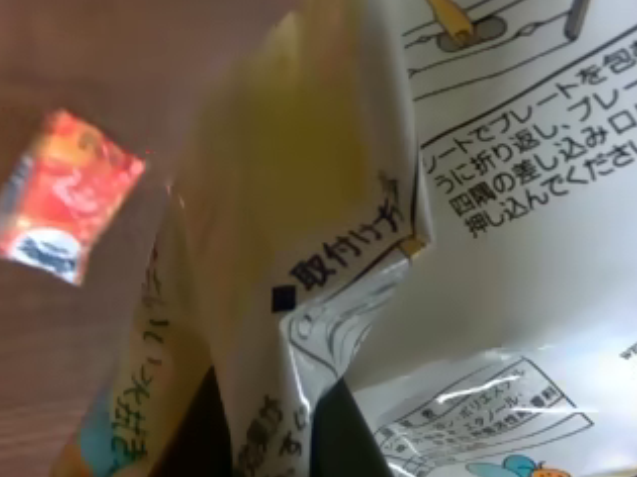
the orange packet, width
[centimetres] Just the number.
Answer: 5
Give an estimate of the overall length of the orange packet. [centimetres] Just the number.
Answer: 7
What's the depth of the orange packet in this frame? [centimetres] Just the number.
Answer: 31
